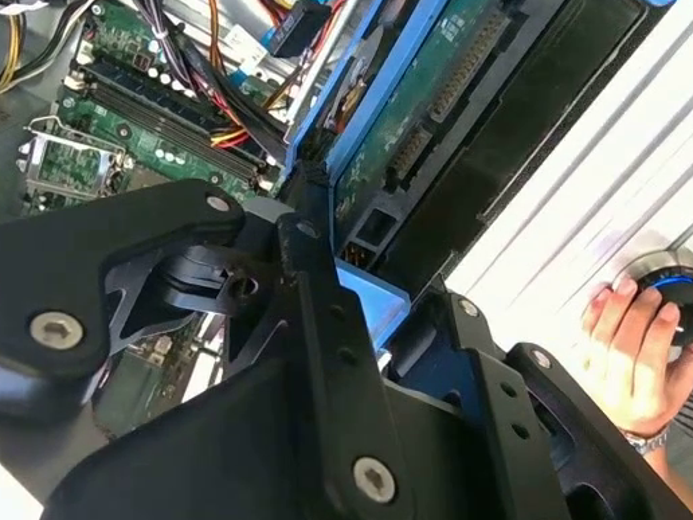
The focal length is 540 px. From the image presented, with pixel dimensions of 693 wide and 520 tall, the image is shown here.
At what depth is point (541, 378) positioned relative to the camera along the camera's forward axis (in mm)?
113

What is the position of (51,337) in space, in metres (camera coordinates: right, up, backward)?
(-0.036, -0.009, -0.063)

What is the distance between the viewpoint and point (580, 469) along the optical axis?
10.0 cm

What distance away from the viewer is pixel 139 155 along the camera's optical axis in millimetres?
395

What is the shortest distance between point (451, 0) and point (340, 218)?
0.057 metres

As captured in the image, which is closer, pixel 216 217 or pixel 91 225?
pixel 91 225

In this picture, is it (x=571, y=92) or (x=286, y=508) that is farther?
(x=571, y=92)

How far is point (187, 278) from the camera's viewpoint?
0.343ft

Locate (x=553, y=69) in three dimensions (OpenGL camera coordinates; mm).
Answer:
(40, 37, -105)

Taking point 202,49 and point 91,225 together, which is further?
point 202,49

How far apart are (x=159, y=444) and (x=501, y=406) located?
54 millimetres

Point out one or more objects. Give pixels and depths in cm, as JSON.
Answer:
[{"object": "round knob", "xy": [680, 292], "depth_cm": 42.5}]

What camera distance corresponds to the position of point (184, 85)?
32.7 centimetres

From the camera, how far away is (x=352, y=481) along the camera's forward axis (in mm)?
62

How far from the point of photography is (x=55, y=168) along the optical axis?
402 mm

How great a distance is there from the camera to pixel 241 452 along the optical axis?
6.6cm

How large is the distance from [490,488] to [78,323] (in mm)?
60
